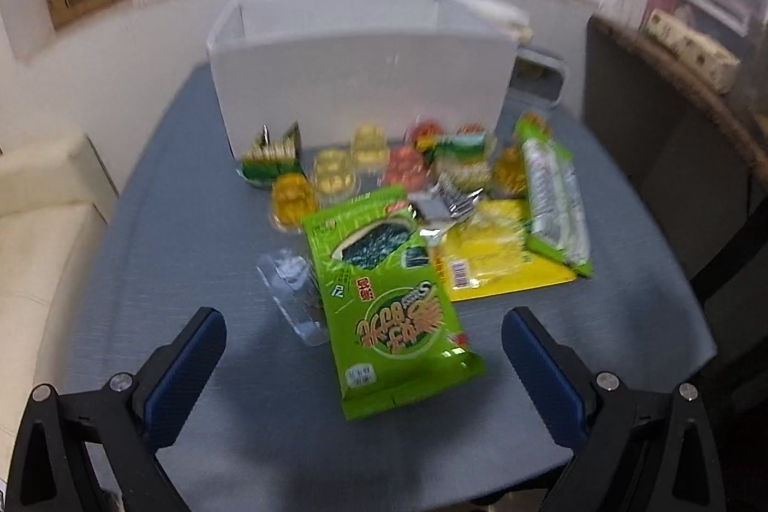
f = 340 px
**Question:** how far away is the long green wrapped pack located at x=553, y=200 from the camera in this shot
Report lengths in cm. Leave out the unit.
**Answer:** 23.6

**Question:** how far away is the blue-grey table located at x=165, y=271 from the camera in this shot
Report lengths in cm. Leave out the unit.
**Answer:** 22.6

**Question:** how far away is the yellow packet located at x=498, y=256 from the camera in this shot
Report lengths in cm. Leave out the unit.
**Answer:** 22.5

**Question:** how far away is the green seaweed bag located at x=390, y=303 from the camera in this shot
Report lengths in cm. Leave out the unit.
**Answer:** 18.6

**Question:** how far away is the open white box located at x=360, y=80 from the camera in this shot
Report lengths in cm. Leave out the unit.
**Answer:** 27.5

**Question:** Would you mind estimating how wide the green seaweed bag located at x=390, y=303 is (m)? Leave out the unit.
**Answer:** 0.068

